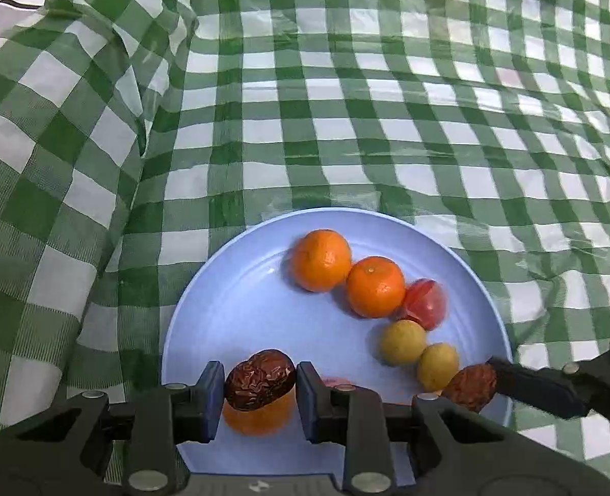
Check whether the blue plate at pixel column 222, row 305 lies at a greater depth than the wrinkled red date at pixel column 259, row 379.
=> Yes.
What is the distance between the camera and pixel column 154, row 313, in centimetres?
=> I'd estimate 21.6 centimetres.
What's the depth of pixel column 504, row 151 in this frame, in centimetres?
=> Around 32.5 centimetres.
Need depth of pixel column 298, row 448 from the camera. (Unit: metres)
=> About 0.182 metres from the camera.
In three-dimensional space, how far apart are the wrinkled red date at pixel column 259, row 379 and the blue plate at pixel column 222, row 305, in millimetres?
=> Close to 91 millimetres.
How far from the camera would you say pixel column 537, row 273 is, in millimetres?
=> 255 millimetres from the camera.
